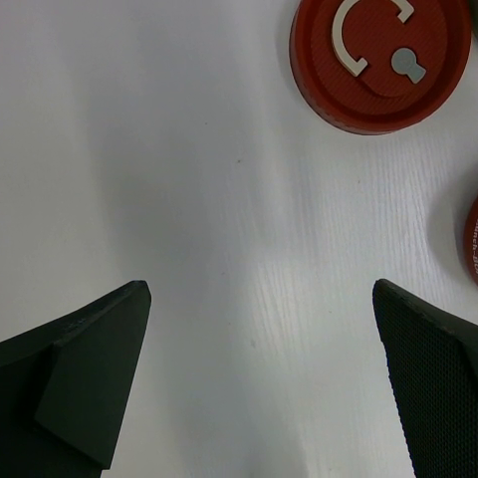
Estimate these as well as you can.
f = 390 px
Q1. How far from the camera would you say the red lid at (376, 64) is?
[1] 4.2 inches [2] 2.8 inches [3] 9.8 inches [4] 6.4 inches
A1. [3] 9.8 inches

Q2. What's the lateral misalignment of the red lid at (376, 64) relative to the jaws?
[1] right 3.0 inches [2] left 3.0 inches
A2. [1] right 3.0 inches

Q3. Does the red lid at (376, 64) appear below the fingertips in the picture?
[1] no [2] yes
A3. [1] no

